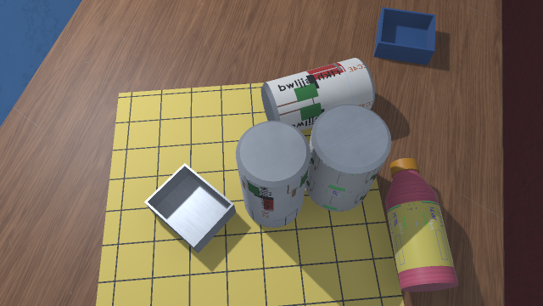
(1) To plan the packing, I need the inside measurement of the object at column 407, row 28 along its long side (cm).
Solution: 6.7 centimetres.
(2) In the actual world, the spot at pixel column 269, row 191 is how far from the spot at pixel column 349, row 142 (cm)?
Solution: 8.7 centimetres.
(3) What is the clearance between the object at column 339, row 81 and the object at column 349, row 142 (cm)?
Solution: 2.7 centimetres.
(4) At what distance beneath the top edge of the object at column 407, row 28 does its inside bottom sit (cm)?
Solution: 2.5 centimetres.
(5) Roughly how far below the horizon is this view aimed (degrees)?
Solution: 63 deg.
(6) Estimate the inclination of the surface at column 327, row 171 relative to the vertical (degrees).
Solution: 0 deg.
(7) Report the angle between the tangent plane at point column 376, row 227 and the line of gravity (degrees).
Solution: 90 deg.
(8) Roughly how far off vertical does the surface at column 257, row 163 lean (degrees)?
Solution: 90 deg.
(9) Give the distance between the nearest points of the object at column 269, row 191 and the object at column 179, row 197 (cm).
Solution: 1.1 centimetres.
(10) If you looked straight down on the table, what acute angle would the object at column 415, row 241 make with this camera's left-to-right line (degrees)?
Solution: 88 deg.
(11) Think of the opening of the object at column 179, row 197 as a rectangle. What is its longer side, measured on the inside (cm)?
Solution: 7.1 centimetres.
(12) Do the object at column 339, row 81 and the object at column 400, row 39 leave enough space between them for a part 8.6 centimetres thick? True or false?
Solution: False.
